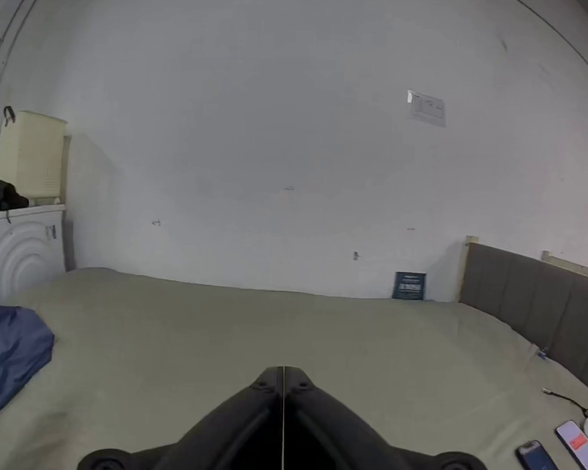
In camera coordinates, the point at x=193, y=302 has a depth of 86.7 cm.
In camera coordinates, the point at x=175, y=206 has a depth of 111.9 cm.
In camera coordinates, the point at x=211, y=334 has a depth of 64.7 cm.
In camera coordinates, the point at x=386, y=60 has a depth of 105.3 cm.
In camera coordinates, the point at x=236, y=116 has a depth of 108.0 cm.
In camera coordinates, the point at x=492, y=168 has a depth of 111.2 cm.
